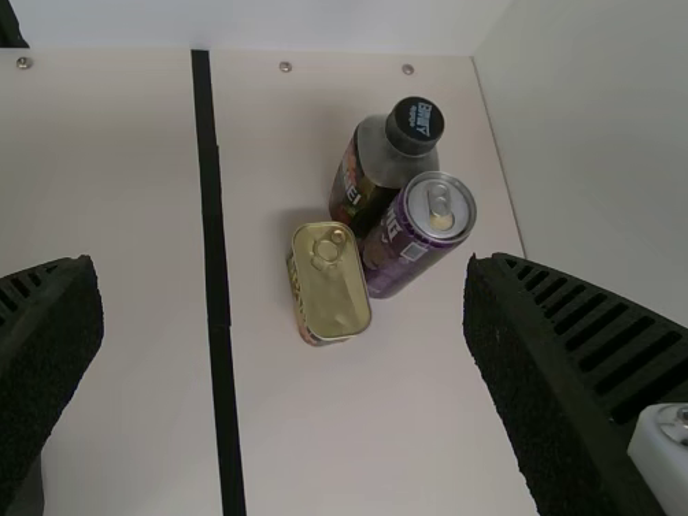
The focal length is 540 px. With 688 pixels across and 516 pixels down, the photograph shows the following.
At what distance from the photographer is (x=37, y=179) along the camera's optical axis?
0.465 metres

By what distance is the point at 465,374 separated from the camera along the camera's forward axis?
0.502 meters

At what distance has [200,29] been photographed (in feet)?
1.707

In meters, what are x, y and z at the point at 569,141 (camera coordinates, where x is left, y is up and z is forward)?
(-0.204, 0.106, 0.491)

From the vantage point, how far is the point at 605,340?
3.31 inches

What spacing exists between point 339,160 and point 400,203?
0.592ft

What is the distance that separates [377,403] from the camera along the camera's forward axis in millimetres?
474

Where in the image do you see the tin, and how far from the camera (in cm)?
(330, 285), 44.9 cm

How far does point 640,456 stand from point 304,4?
1.730 feet

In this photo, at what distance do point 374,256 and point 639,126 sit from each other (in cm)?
22.7

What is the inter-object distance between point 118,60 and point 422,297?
381 millimetres

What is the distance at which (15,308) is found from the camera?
90mm

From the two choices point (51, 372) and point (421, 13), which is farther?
point (421, 13)

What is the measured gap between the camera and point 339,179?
1.548 ft

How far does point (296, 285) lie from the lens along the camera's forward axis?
1.488ft

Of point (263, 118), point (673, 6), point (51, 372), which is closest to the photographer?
point (51, 372)

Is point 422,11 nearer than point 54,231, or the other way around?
point 54,231

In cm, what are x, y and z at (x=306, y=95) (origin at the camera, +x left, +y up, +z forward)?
(4.0, 17.2, 55.9)
